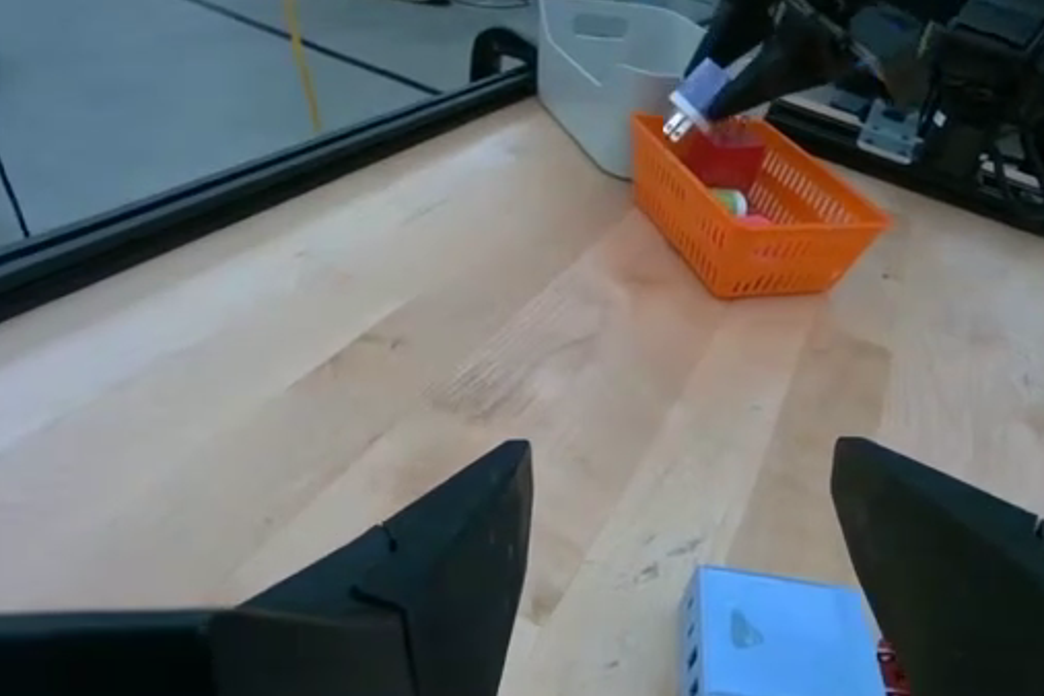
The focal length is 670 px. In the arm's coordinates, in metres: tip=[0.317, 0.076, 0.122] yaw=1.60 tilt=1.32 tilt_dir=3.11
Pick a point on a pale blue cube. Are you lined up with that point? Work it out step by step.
Pale blue cube: at (775, 629)
Spot straight below the gripper: below the picture
Error right in the picture ~ 0.060 m
Error up in the picture ~ 0.037 m
Picture right, in the arm's axes = (cos(yaw), sin(yaw)) = (cos(1.60), sin(1.60)) = (-0.029, 1.000)
Picture up, in the arm's axes = (-sin(yaw), cos(yaw)) = (-1.000, -0.029)
Move = error right * picture right + error up * picture up = 0.060 * (-0.029, 1.000) + 0.037 * (-1.000, -0.029) = (-0.039, 0.059) m
Target = tip + move = (0.317, 0.076) + (-0.039, 0.059) = (0.278, 0.135) m
Distance to move = sqrt((-0.039)**2 + 0.059**2) = 0.071 m
Lined up (within 0.02 m)? 0.071 >= 0.02, so no
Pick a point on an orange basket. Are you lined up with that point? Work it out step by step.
Orange basket: at (789, 256)
Spot straight below the gripper: below the picture
Error right in the picture ~ 0.106 m
Error up in the picture ~ 0.262 m
Picture right, in the arm's axes = (cos(yaw), sin(yaw)) = (cos(1.60), sin(1.60)) = (-0.029, 1.000)
Picture up, in the arm's axes = (-sin(yaw), cos(yaw)) = (-1.000, -0.029)
Move = error right * picture right + error up * picture up = 0.106 * (-0.029, 1.000) + 0.262 * (-1.000, -0.029) = (-0.265, 0.098) m
Target = tip + move = (0.317, 0.076) + (-0.265, 0.098) = (0.052, 0.174) m
Distance to move = sqrt((-0.265)**2 + 0.098**2) = 0.283 m
Lined up (within 0.02 m)? 0.283 >= 0.02, so no
